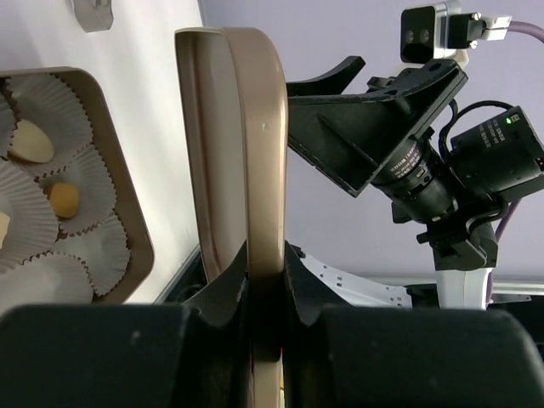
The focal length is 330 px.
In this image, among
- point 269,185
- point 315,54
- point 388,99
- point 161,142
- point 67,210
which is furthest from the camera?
point 315,54

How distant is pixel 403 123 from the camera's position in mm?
207

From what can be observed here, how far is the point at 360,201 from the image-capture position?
0.743 metres

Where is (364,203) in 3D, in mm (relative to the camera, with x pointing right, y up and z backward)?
(203, 5, -744)

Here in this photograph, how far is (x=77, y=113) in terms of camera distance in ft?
0.883

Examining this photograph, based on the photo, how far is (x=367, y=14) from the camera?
57.7 cm

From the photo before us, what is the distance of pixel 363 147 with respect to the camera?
211mm

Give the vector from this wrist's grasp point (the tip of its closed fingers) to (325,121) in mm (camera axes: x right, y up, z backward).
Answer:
(35, 69, -51)

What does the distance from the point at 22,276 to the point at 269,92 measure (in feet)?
0.787

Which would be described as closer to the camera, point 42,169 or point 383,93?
point 383,93

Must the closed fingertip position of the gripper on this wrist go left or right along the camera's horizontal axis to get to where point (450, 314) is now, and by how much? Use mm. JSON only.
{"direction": "right", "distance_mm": 22}

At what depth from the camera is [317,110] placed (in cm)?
19.9

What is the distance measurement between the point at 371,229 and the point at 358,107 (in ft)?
1.994

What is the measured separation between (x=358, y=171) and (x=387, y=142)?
2.5 centimetres

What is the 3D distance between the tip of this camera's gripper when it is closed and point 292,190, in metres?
0.622

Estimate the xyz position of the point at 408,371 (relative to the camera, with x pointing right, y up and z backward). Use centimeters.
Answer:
(1.3, -1.5, -3.1)

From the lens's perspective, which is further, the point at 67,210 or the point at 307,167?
the point at 307,167

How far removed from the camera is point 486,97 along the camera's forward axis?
0.598 metres

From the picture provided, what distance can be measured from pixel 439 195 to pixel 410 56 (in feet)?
0.386

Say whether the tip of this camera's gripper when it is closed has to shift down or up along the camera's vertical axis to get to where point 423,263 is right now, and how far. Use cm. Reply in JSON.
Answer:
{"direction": "down", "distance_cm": 11.7}

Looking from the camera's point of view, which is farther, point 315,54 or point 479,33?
point 315,54

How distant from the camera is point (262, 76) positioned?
3.27 inches

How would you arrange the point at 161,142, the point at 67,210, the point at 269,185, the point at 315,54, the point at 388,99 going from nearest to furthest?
the point at 269,185 < the point at 388,99 < the point at 67,210 < the point at 161,142 < the point at 315,54

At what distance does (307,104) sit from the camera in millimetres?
197

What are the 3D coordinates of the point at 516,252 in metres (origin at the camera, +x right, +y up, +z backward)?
(0.550, -0.104, -0.745)

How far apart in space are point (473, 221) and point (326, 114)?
18.8 cm

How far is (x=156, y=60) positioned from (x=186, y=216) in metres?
0.213
